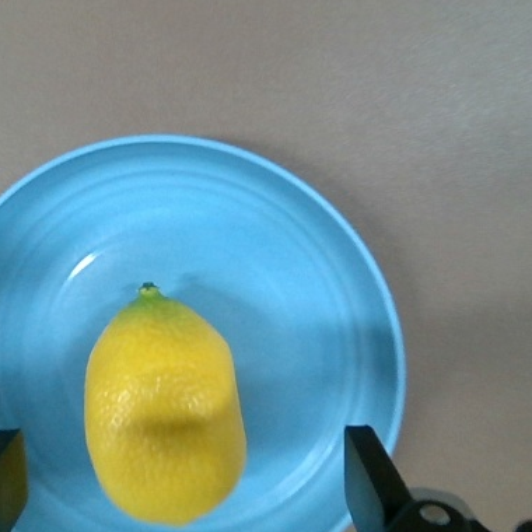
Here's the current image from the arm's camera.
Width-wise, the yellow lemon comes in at 6 cm.
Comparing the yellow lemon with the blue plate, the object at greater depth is the blue plate.
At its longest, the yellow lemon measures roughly 9 cm.
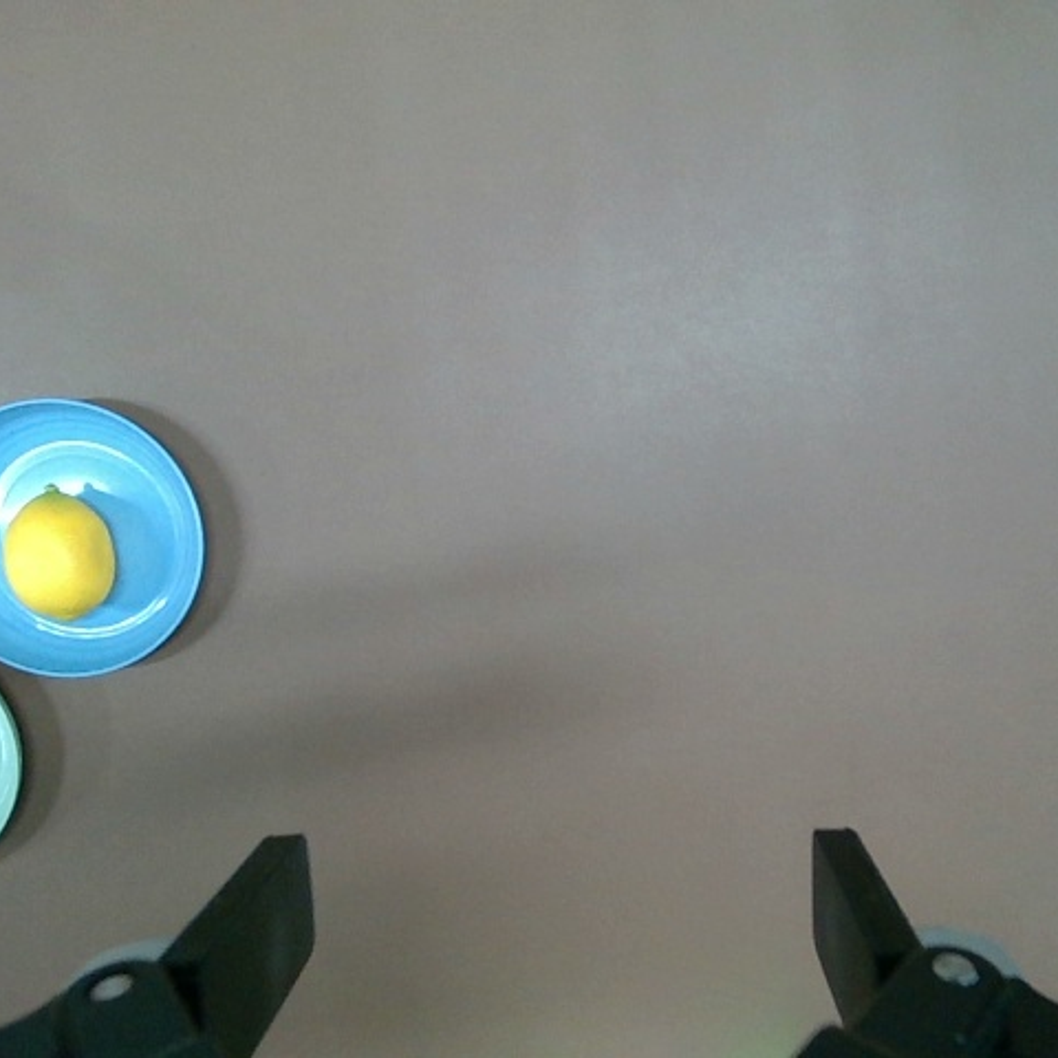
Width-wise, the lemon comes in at 8 cm.
